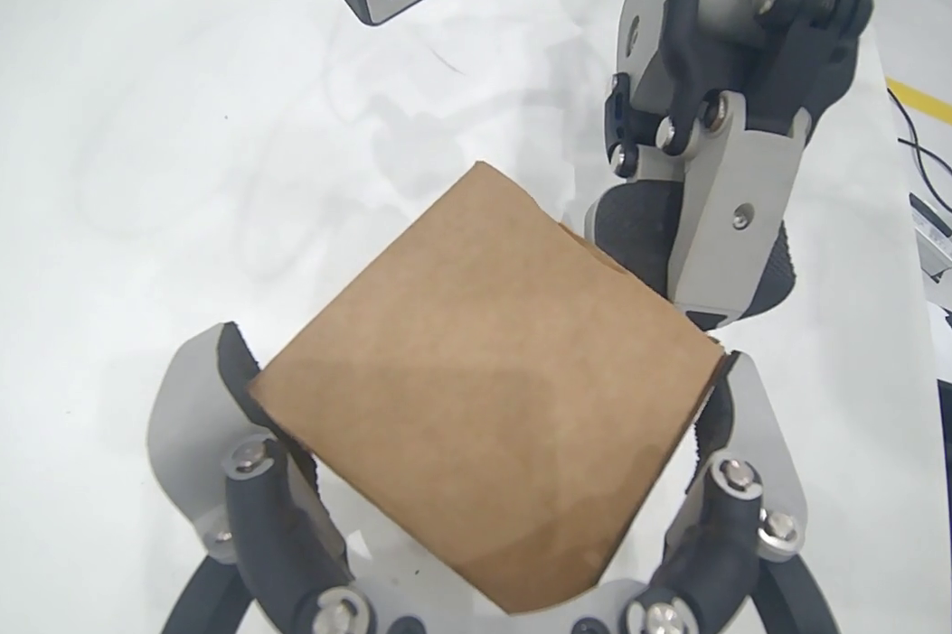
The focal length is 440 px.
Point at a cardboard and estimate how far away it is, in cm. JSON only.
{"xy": [496, 385], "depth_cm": 9.6}
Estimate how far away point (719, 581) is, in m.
0.064
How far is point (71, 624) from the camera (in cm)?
12.5
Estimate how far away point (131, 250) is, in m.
0.167
